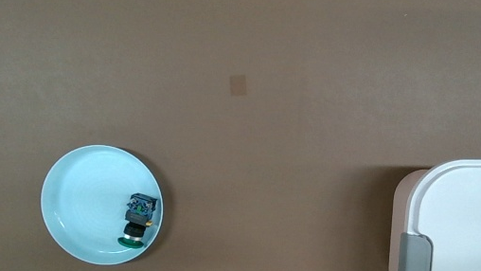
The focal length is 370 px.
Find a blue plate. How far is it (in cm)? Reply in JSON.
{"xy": [77, 214], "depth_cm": 57.2}
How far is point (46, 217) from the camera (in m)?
0.557
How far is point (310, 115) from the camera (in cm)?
55.3
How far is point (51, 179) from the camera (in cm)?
55.1
